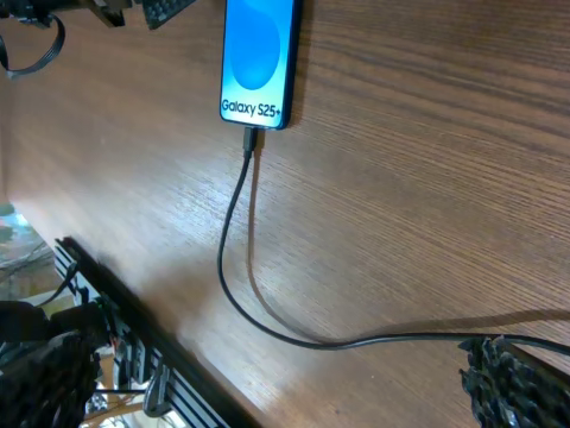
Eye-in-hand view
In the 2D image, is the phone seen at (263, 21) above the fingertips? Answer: Yes
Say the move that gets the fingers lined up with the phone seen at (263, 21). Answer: Left 0.012 m, up 0.082 m
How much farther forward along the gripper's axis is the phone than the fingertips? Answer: Approximately 0.247 m
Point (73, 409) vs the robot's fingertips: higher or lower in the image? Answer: Lower
